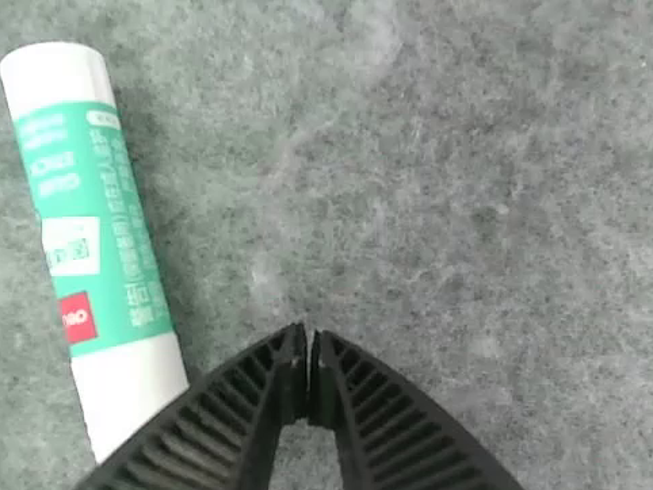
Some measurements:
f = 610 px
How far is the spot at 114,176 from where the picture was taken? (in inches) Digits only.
4.8
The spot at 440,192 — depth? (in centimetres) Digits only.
14.0
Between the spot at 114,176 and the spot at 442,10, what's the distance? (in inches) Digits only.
3.3
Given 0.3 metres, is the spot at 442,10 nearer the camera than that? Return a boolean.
true
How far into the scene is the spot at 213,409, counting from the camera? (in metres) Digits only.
0.104
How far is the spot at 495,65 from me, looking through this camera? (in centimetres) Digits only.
14.3
